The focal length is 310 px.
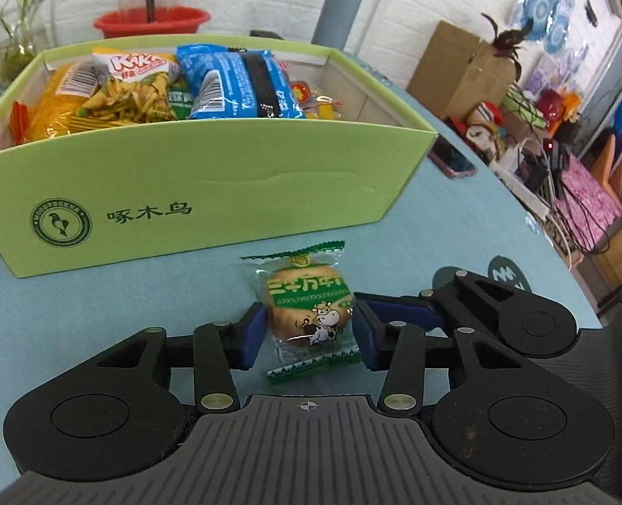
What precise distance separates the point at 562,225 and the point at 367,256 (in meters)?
0.71

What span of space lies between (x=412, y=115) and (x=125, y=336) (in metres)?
0.23

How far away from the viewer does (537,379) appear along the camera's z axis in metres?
0.06

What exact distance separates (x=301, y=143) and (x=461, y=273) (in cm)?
11.8

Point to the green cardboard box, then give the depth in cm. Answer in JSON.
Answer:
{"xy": [205, 194], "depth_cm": 15.3}

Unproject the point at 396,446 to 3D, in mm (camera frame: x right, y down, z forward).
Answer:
(16, 37, 49)

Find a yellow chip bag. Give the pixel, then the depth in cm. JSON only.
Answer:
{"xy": [109, 98], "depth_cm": 12.1}

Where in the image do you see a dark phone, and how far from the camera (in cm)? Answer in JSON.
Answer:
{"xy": [451, 161], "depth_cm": 36.6}

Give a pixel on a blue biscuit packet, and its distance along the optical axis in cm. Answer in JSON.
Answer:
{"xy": [239, 86], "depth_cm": 15.2}

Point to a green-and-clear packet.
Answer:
(307, 313)

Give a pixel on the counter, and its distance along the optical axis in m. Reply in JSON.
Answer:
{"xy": [97, 302], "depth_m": 0.145}

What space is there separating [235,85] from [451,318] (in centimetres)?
16.8

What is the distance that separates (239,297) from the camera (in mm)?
178

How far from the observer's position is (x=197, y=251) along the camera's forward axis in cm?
18.8

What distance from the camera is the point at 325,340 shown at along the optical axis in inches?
6.27

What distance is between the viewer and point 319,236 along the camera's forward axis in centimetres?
22.6

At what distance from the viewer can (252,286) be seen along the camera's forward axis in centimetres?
18.5

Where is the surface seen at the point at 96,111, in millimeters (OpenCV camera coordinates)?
(-111, -71, 119)

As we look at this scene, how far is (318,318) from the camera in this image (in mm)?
161

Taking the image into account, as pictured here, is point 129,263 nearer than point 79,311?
No

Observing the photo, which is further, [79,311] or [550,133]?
[550,133]

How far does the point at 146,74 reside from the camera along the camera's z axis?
0.13 m
